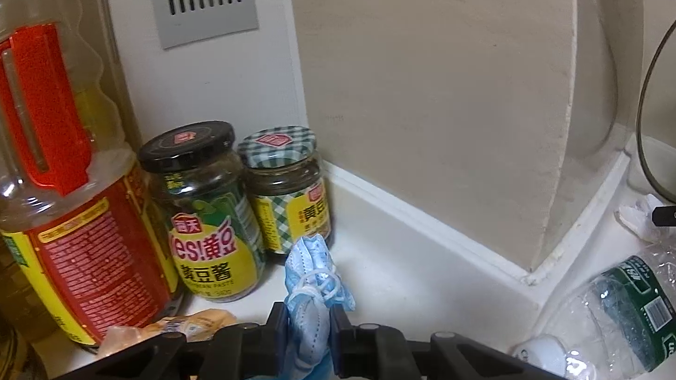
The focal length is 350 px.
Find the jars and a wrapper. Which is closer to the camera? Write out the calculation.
Jars: pixel (207, 210), depth ≈ 21.4 cm
Wrapper: pixel (197, 321), depth ≈ 17.6 cm
Compare the depths: 17.6 < 21.4
Closer: wrapper
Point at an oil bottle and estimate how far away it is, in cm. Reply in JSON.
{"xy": [56, 191], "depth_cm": 15.3}
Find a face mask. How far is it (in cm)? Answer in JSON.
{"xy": [308, 304], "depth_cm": 14.7}
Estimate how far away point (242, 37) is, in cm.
24.7
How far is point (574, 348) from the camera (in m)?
0.17
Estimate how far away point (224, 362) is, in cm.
7.9
